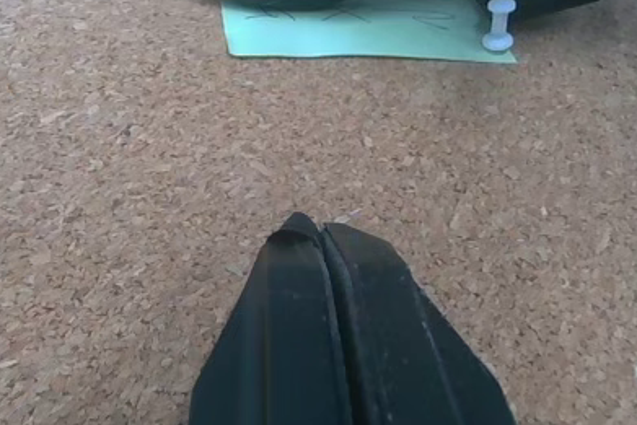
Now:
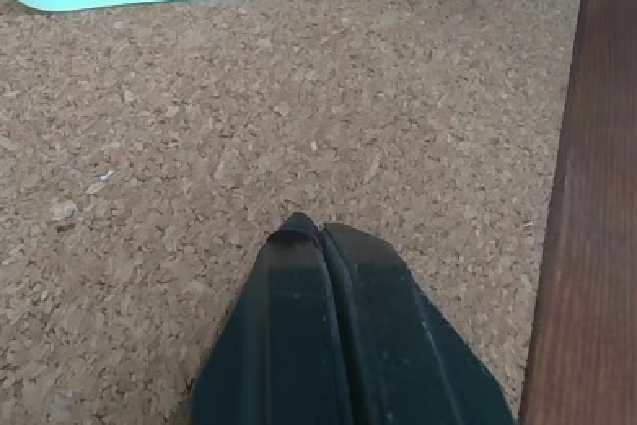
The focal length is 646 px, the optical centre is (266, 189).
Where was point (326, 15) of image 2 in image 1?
[550, 90]
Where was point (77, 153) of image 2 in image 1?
[325, 187]
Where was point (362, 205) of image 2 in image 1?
[595, 275]
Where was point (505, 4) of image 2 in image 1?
out of view
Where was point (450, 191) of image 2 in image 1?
out of view
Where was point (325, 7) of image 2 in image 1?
[548, 82]
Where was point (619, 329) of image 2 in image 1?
out of view
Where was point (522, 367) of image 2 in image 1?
out of view
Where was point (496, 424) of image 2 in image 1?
on the gripper
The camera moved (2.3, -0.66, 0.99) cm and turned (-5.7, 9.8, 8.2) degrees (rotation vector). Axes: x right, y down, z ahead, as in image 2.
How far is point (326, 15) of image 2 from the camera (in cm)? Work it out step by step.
Match in image 1: (550, 90)
Lens distortion: small
Without the rotation = (550, 90) rotated by (5.7, -9.8, -8.2) degrees = (411, 0)
Parallax in x = 411 − 326 = 85 px
Pixels from centre = 411 − 266 = 145 px
Depth = (focal length × move right − pixels from centre × move ahead) ÷ parallax = (646 × 2.3 − 145 × 0.99) ÷ 85 = (1485.8 − 143.55) ÷ 85 = 1342.25 ÷ 85 = 15.8 cm
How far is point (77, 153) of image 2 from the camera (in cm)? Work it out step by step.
Match in image 1: (325, 187)
Lens distortion: small
Without the rotation = (325, 187) rotated by (5.7, -9.8, -8.2) degrees = (209, 122)
Parallax in x = 209 − 77 = 132 px
Pixels from centre = 209 − 266 = -57 px
Depth = (focal length × move right − pixels from centre × move ahead) ÷ parallax = (646 × 2.3 − (-57) × 0.99) ÷ 132 = (1485.8 − (-56.43)) ÷ 132 = 1542.23 ÷ 132 = 11.7 cm
